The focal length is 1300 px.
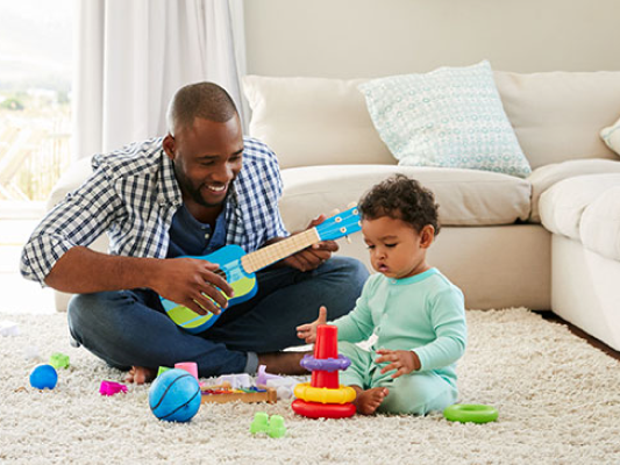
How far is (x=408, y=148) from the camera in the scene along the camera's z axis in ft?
13.0

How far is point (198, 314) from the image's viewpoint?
2221 millimetres

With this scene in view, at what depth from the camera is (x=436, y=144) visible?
387cm

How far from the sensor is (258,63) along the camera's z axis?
4.77m

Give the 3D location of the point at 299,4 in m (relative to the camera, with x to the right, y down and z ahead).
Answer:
(-0.04, -0.83, 4.75)

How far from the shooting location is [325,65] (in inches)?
188

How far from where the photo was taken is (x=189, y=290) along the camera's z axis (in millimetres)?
2030

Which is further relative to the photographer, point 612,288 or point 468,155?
point 468,155

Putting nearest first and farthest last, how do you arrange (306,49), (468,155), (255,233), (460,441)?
(460,441)
(255,233)
(468,155)
(306,49)

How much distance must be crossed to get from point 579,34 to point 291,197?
6.14ft

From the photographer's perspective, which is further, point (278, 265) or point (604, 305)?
point (604, 305)

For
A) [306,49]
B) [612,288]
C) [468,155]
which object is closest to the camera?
[612,288]

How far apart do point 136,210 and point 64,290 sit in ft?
0.71

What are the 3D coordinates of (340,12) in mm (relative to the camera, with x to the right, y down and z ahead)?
(106, -795, 4772)

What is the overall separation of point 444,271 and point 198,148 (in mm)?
1527

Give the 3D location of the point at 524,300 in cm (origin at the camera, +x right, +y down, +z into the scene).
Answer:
(55, 18, 351)

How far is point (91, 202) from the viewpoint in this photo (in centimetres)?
226

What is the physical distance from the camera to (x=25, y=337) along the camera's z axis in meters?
2.94

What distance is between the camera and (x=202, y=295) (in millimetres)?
2049

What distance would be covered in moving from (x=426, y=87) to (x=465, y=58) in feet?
2.64

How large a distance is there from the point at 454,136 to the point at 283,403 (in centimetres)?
186

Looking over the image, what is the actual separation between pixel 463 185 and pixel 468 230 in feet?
0.39

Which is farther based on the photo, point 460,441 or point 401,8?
point 401,8
